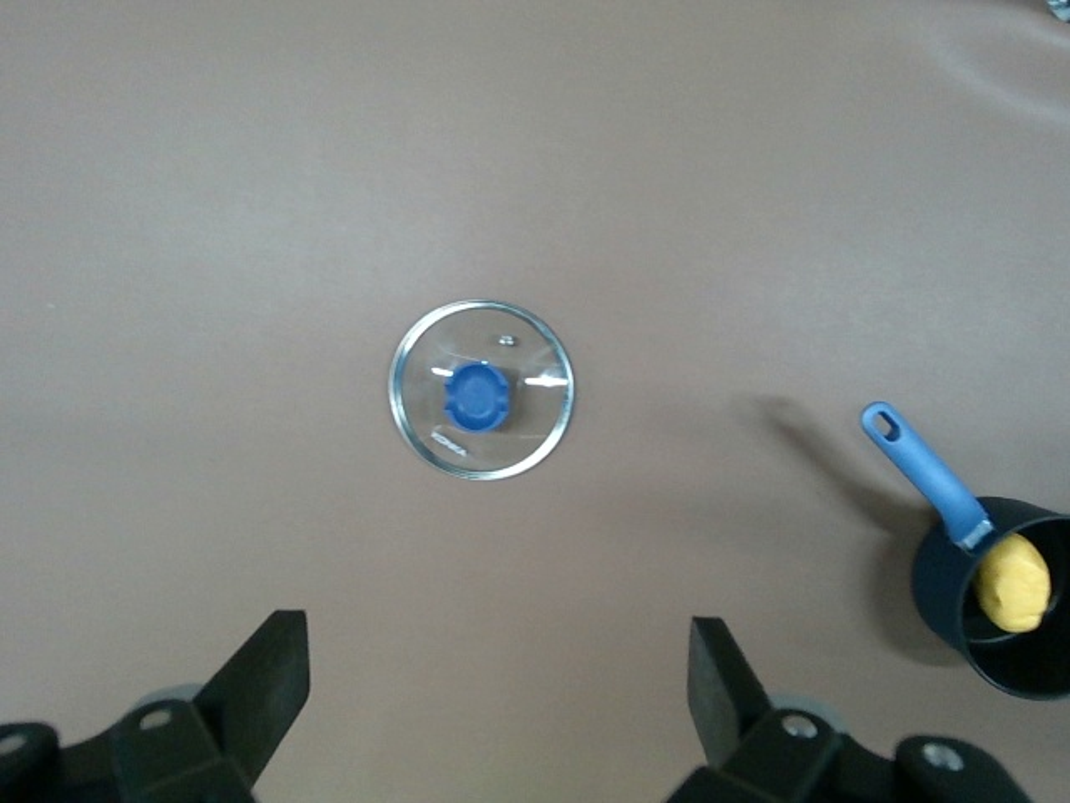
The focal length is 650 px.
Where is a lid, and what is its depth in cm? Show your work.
Position in the image: (480, 387)
Endpoints: (390, 389), (572, 389)
Size in the image = 572 - 390 = 182 px
Actual size: about 17.3 cm
Depth = focal length * actual size / size in the image = 650 * 17.3 / 182 = 61.8 cm
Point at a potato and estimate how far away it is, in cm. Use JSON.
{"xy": [1012, 586], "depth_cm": 56.1}
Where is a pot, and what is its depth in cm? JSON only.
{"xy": [957, 644], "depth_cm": 58.1}
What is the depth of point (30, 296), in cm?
60.5
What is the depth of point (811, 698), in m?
0.663
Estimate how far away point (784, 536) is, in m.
0.640
